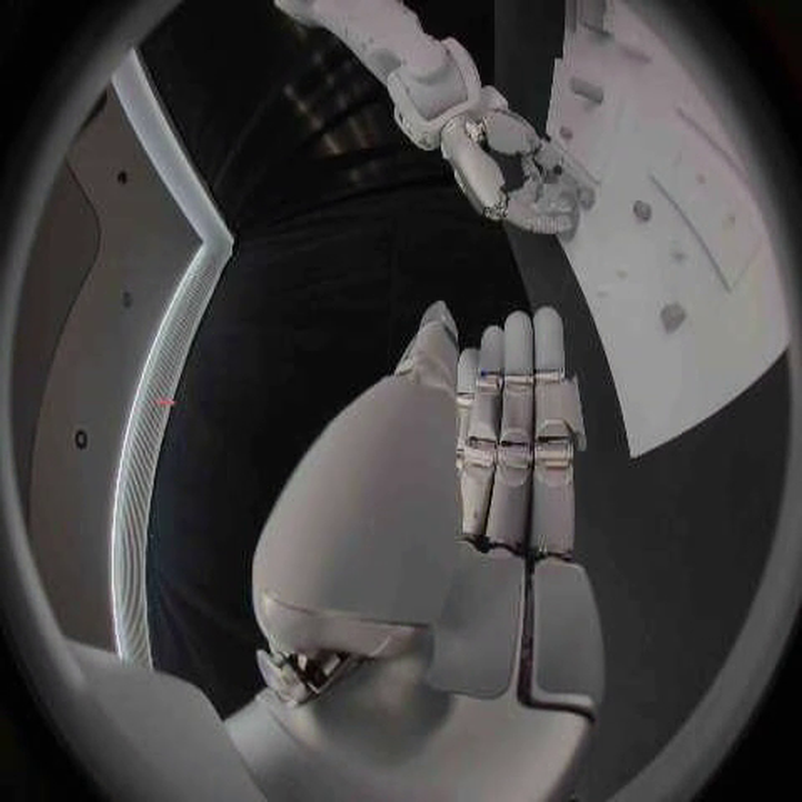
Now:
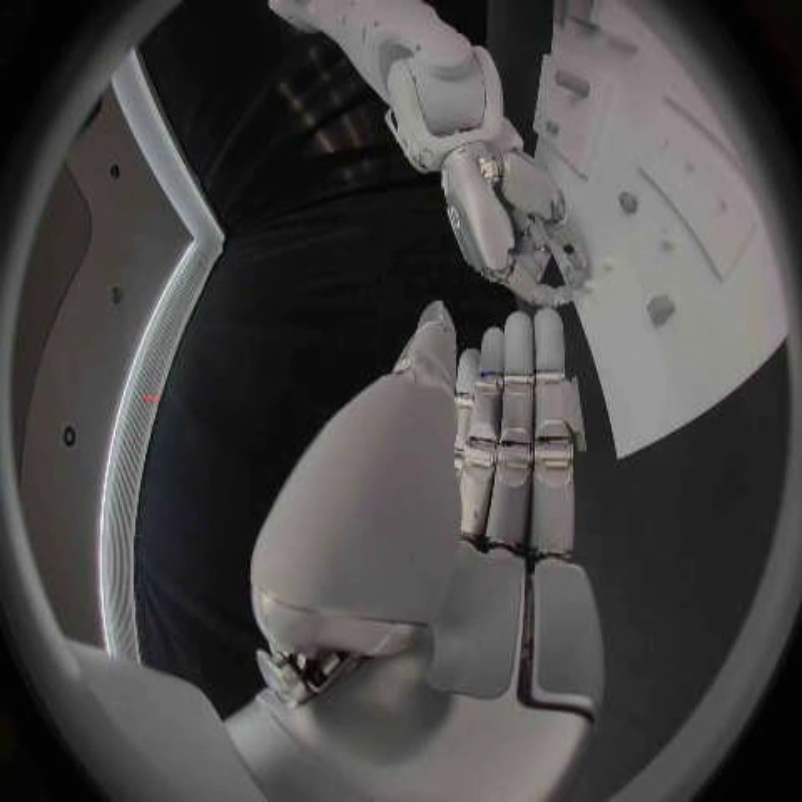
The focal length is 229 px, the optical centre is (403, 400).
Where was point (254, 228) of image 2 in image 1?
[263, 230]
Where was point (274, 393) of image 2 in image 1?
[287, 394]
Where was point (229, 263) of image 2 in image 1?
[239, 265]
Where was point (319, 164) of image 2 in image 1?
[327, 166]
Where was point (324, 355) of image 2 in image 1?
[337, 355]
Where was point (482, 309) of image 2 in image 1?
[492, 308]
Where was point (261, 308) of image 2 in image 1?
[272, 309]
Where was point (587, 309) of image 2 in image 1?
[600, 311]
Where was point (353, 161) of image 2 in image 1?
[360, 162]
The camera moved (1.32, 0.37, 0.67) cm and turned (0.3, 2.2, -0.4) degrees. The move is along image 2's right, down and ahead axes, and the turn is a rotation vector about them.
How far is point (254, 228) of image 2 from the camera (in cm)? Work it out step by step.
Same point in image 1: (263, 230)
Lens distortion: too large to triangulate
Depth by eye: about 126.3 cm
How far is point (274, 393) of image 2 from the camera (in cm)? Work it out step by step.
Same point in image 1: (287, 394)
Lens distortion: too large to triangulate
Depth by eye: about 81.8 cm
